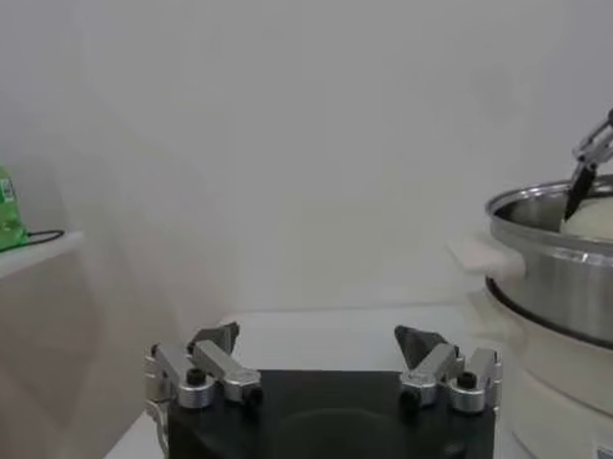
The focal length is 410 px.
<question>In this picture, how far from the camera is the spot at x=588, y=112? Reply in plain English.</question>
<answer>Around 57.9 centimetres.</answer>
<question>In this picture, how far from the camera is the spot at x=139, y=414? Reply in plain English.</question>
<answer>Around 90.8 centimetres.</answer>
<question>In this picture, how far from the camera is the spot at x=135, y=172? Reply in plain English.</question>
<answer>Around 75.0 centimetres.</answer>
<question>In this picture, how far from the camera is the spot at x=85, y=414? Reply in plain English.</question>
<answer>Around 94.3 centimetres.</answer>
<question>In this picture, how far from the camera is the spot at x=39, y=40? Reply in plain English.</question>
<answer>Around 72.2 centimetres.</answer>
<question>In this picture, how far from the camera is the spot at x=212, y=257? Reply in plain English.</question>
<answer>Around 76.3 centimetres.</answer>
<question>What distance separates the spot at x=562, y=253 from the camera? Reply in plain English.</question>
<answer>Around 27.8 centimetres.</answer>
